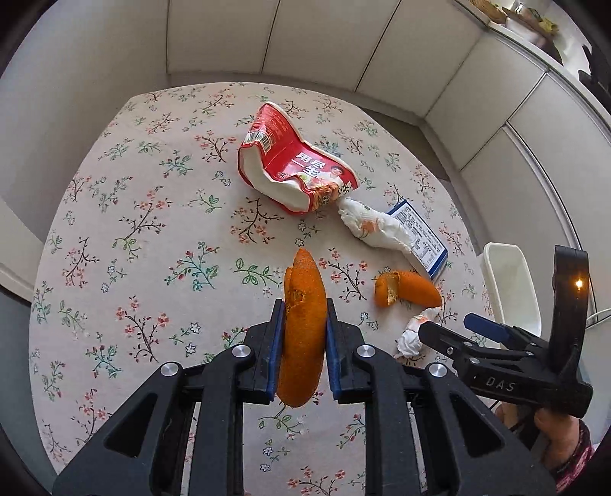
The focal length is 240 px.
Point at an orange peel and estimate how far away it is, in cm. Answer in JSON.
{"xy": [304, 328], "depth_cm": 9.5}
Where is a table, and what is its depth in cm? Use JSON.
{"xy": [115, 244], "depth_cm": 17.6}
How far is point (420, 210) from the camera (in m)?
0.31
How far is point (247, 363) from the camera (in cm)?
7.1
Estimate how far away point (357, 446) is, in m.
0.16
